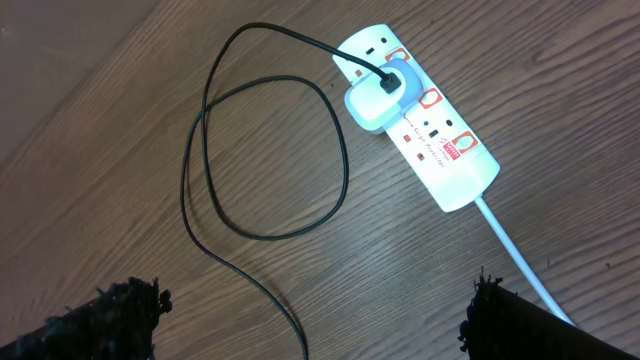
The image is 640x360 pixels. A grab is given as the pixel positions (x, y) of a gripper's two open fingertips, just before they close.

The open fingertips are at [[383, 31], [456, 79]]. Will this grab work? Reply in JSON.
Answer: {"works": false, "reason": "misses"}

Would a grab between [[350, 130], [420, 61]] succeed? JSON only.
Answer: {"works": true}

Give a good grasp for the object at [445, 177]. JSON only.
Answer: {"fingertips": [[345, 124], [423, 64]]}

